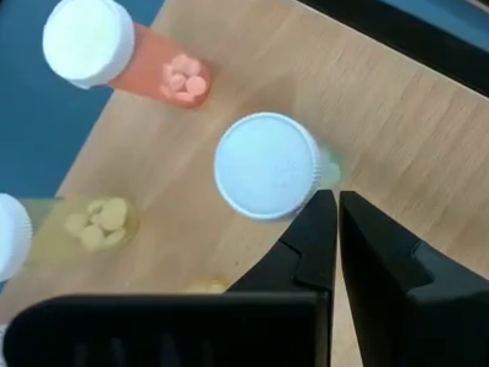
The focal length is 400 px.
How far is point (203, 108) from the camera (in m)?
0.171
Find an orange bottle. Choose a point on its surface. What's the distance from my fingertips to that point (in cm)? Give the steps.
Where the fingertips would meet: pixel (341, 213), depth ≈ 10.9 cm
Orange bottle: pixel (103, 49), depth ≈ 11.2 cm
Forward = object depth − fingertip depth = 11.2 − 10.9 = 0.3 cm
Right of the fingertips ≈ -6.7 cm
Down from the fingertips ≈ -4.6 cm
Straight-line distance = √(forward² + right² + down²) = √(0.3² + (-6.7)² + (-4.6)²) = 8.1 cm
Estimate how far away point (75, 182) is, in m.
0.182
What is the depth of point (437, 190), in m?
0.146
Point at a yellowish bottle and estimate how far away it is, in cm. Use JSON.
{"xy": [7, 234], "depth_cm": 11.6}
